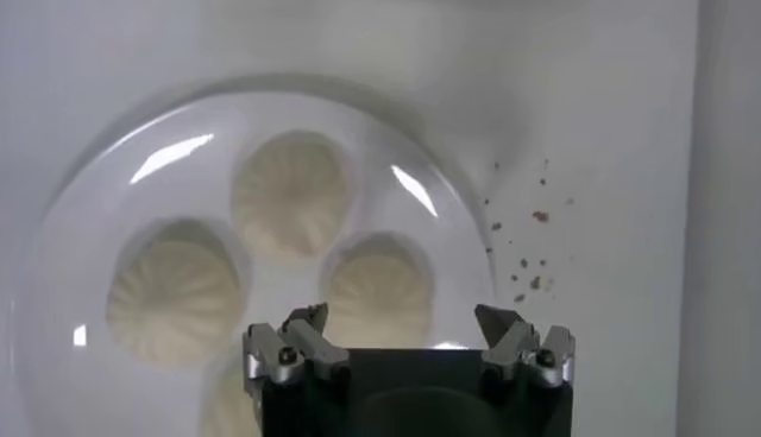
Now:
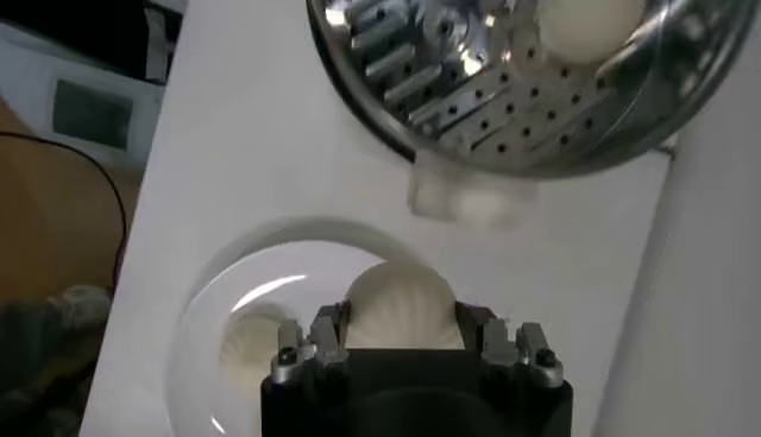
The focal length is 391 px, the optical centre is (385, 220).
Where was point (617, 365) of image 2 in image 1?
[704, 214]
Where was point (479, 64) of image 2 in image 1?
out of view
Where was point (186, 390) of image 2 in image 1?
[58, 386]
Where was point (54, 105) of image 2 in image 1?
out of view
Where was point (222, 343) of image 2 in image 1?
[111, 295]
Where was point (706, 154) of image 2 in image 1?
out of view
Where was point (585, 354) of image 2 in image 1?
[660, 208]
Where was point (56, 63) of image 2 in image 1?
out of view
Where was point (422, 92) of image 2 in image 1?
out of view
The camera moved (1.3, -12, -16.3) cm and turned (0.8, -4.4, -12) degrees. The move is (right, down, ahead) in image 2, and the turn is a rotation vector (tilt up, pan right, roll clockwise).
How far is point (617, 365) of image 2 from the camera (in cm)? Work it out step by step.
In image 1: (704, 214)
Lens distortion: small
Without the rotation = (704, 214) rotated by (-0.8, 4.4, 12) degrees = (751, 294)
Shift in x = 751 - 617 = 134 px
Pixels from centre = 751 - 385 = 366 px
Depth = (focal length × move right - pixels from centre × move ahead) / shift = (391 × 1.3 - 366 × (-16.3)) / 134 = (508.3 - (-5965.8)) / 134 = 6474.1 / 134 = 48.3 cm
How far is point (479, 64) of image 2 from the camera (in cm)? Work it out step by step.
In image 1: out of view, so can't triangulate
Depth ≈ 30.5 cm
